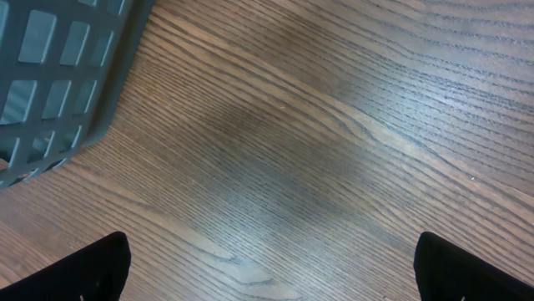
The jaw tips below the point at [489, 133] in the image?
Yes.

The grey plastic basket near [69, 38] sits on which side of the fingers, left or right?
Left.

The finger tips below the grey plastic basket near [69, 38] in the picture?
Yes.

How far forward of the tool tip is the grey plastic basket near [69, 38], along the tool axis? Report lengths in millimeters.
103 mm.

